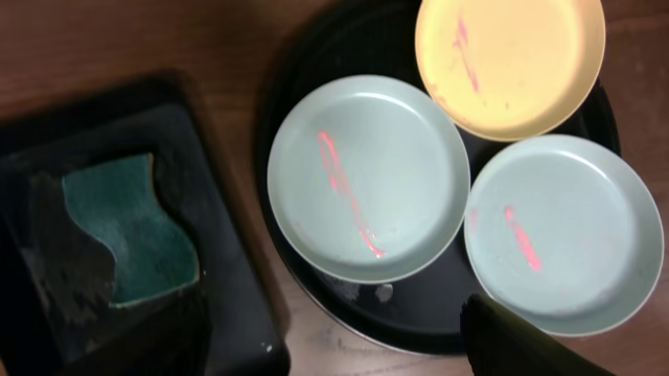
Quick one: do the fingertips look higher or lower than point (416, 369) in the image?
higher
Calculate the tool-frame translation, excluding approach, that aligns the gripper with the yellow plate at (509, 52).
right by 173 millimetres, up by 46 millimetres
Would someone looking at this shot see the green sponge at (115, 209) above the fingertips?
yes
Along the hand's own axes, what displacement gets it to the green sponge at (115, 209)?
left by 174 millimetres, down by 59 millimetres, forward by 160 millimetres
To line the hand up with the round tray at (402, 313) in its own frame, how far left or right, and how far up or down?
right by 62 millimetres, down by 174 millimetres
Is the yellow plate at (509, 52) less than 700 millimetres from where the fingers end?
yes
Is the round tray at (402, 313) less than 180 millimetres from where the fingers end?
no
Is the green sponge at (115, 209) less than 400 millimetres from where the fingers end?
yes
